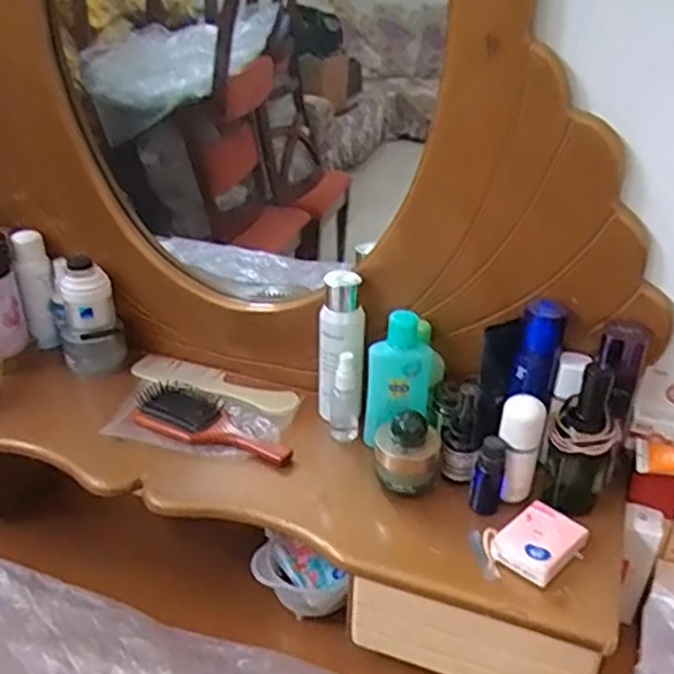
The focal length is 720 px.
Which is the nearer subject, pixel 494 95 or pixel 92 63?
pixel 494 95

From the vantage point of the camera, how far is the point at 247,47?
2016 millimetres

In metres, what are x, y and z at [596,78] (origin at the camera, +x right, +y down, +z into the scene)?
(0.214, -0.213, 0.593)

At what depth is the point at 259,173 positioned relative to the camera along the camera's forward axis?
2300 mm

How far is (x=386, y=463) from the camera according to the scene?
0.672 m

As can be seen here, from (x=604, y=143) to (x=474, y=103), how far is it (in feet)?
0.378

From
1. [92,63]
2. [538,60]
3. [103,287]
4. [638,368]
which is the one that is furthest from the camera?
[92,63]

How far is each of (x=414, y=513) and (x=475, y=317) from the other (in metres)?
0.204

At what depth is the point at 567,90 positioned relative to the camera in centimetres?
59.9

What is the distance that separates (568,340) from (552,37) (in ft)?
0.884

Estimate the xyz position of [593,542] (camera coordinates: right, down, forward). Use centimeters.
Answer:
(23.1, 18.5, 63.8)

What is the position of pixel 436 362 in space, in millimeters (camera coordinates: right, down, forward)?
(101, 26, 724)

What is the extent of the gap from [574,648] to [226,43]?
1.790 metres

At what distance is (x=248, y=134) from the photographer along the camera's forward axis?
85.24 inches

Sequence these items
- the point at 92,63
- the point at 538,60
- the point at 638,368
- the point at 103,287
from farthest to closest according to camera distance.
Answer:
the point at 92,63
the point at 103,287
the point at 638,368
the point at 538,60

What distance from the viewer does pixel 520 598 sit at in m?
0.587

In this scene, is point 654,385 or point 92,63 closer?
point 654,385

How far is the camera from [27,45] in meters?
0.733

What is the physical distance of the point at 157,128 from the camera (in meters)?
2.053

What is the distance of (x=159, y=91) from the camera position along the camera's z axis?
6.483ft

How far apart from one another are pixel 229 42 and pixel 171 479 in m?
1.521

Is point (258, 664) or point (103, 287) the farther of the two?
point (103, 287)

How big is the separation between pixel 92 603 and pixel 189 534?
15.3 centimetres
